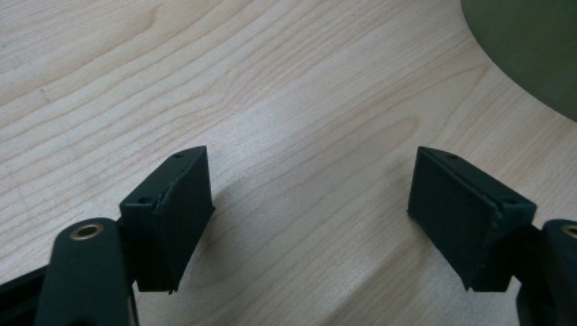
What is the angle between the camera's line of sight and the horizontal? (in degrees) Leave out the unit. 63
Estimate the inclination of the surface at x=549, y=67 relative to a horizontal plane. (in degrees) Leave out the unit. 89
